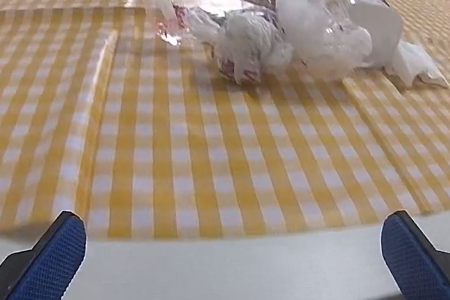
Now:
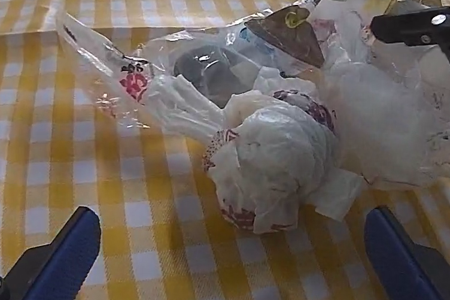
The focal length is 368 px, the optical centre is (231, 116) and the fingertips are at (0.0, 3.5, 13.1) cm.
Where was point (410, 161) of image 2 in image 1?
[317, 39]
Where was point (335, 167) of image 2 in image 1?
[277, 42]
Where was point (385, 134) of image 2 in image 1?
[302, 27]
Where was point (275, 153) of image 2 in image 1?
[242, 28]
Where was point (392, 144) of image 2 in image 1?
[306, 31]
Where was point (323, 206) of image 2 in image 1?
[271, 63]
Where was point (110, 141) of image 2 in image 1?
[163, 50]
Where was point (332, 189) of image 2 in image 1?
[276, 53]
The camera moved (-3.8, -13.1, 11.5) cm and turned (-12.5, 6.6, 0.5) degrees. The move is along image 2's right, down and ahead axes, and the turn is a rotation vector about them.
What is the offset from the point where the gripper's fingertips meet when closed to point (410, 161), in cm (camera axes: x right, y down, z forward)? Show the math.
In image 1: (317, 39)
Lens distortion: significant, but it mostly cancels in the depth
With the camera's turn undone = (317, 39) rotated by (12.5, -6.6, -0.5) degrees = (277, -48)
Disparity in y = -48 − 161 = -209 px
Pixels from centre = -48 − 116 = -164 px
Depth = (focal length × move down − pixels from centre × move ahead) / disparity = (368 × (-13.1) − (-164) × 11.5) / (-209) = (-4820.8 − (-1886)) / (-209) = -2934.8 / (-209) = 14.0 cm
Right of the camera ≈ 7.4 cm
Down from the camera ≈ 1.9 cm
Offset = (right, down, depth) − fingertips = (7.4, 1.9, 14.0) − (0.0, 3.5, 13.1) = (7.4, -1.6, 0.9) cm
Between the fingers? no
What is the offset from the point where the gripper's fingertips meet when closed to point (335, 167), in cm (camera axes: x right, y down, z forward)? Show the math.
In image 1: (277, 42)
Lens distortion: small
With the camera's turn undone = (277, 42) rotated by (12.5, -6.6, -0.5) degrees = (235, -46)
Disparity in y = -46 − 167 = -213 px
Pixels from centre = -46 − 116 = -162 px
Depth = (focal length × move down − pixels from centre × move ahead) / disparity = (368 × (-13.1) − (-162) × 11.5) / (-213) = (-4820.8 − (-1863)) / (-213) = -2957.8 / (-213) = 13.9 cm
Right of the camera ≈ 4.1 cm
Down from the camera ≈ 2.0 cm
Offset = (right, down, depth) − fingertips = (4.1, 2.0, 13.9) − (0.0, 3.5, 13.1) = (4.1, -1.5, 0.8) cm
Between the fingers? maybe
